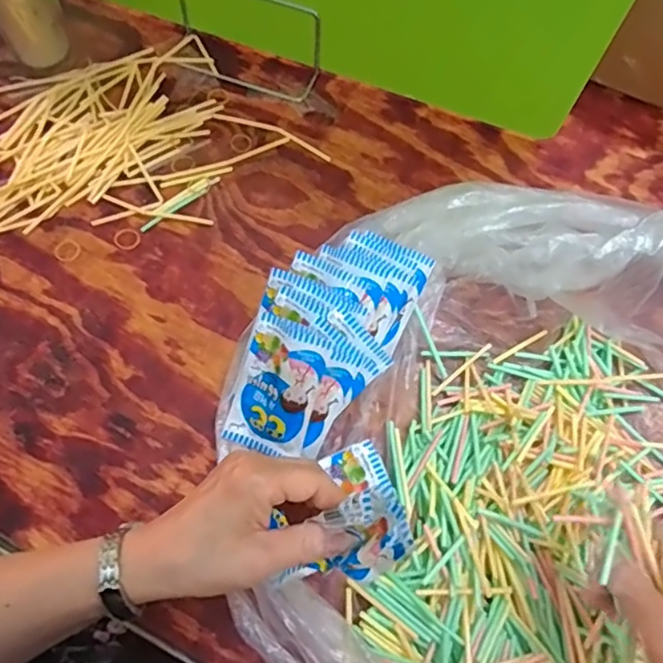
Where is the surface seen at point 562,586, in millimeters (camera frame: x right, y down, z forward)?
(167, 184, 449)

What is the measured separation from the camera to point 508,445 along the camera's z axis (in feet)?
1.572

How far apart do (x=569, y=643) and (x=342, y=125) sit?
0.488m

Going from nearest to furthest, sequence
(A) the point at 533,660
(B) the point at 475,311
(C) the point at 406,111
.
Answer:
(A) the point at 533,660 → (B) the point at 475,311 → (C) the point at 406,111

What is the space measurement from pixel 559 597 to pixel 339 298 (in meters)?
0.271

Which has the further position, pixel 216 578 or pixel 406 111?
pixel 406 111

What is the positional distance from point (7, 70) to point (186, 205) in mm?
250

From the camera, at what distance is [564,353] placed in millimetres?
525

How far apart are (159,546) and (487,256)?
1.176 ft

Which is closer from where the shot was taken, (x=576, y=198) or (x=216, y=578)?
(x=216, y=578)

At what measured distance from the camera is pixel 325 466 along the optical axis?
0.468 meters

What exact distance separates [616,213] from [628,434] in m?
0.182

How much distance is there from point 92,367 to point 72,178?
0.613 ft

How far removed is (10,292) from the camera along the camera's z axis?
1.774 ft

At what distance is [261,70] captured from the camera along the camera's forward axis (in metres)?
0.639

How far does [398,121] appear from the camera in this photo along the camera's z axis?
2.043 feet

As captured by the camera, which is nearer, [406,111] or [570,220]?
[570,220]

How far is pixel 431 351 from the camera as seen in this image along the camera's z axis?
1.696ft

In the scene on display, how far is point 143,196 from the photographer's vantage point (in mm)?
580

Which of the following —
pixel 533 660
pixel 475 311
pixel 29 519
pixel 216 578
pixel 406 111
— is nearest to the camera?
pixel 216 578

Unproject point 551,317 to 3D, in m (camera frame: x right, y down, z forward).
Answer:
(0.192, -0.013, 0.536)

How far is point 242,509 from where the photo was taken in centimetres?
33.5

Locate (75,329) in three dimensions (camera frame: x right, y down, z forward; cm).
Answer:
(-22.1, -0.2, 53.2)
